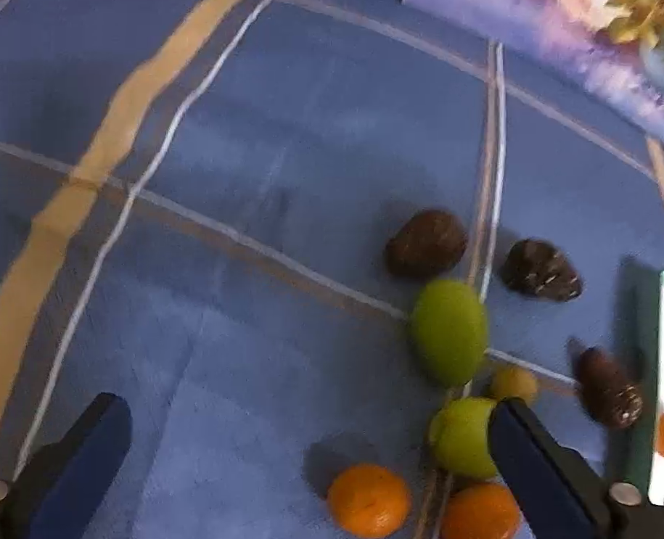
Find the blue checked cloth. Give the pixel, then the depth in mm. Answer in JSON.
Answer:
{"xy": [226, 194], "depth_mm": 232}

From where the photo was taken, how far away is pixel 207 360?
0.198m

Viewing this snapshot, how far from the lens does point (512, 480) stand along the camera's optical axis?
3.62 inches

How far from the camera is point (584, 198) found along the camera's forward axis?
0.297m

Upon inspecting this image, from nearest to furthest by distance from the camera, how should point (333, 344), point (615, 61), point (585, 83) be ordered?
point (333, 344)
point (615, 61)
point (585, 83)

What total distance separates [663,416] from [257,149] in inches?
12.30

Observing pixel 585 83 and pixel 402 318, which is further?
pixel 585 83

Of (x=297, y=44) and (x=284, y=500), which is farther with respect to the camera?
(x=297, y=44)

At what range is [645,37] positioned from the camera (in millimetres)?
299

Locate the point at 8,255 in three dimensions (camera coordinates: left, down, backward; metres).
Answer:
(0.169, -0.007, -0.190)

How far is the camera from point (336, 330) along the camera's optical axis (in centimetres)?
21.8

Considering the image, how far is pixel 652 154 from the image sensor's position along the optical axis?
35.6 cm

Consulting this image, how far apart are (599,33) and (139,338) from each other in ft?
1.439

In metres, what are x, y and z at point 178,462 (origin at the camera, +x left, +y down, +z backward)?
(0.067, 0.086, -0.177)

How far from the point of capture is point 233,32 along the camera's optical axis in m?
0.282

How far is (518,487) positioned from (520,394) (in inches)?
5.18

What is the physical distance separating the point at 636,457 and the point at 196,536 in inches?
10.00

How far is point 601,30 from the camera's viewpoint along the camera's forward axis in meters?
0.313
